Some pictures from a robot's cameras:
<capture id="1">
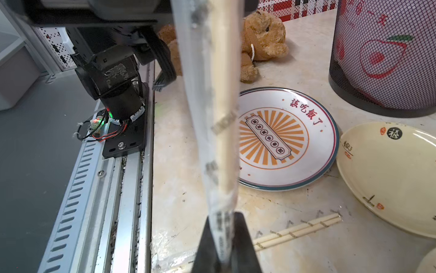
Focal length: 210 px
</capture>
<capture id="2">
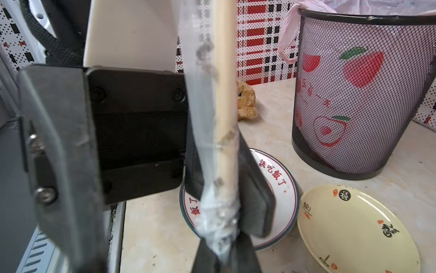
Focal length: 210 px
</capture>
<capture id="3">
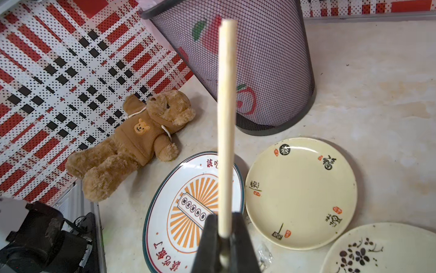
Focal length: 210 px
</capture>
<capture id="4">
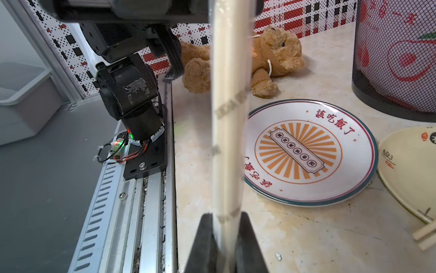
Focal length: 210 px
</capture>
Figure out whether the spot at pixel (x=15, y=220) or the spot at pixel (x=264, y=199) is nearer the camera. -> spot at pixel (x=264, y=199)
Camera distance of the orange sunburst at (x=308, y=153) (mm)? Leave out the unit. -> 306
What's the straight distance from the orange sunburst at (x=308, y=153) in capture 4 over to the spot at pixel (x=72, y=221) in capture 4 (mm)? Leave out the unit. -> 362
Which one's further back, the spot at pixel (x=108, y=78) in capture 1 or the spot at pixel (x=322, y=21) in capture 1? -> spot at pixel (x=322, y=21) in capture 1
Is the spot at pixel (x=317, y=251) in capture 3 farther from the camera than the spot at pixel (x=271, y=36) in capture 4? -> no
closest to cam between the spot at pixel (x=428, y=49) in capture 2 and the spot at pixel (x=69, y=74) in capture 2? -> spot at pixel (x=69, y=74) in capture 2
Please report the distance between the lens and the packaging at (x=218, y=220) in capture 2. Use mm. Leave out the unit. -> 72
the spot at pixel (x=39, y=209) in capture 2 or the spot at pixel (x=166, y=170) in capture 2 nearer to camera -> spot at pixel (x=39, y=209) in capture 2
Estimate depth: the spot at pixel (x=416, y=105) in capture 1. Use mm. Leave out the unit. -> 309
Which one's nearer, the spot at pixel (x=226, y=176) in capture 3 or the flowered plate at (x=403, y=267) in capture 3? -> spot at pixel (x=226, y=176) in capture 3
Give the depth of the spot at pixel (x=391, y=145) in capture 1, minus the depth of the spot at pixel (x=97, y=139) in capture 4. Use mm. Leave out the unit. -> -171
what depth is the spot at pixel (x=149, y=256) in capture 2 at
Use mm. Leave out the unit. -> 312
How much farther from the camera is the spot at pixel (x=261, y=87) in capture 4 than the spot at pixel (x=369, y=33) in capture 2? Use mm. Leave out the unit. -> 178
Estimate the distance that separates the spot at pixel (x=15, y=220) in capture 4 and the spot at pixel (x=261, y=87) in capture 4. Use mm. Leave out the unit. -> 477
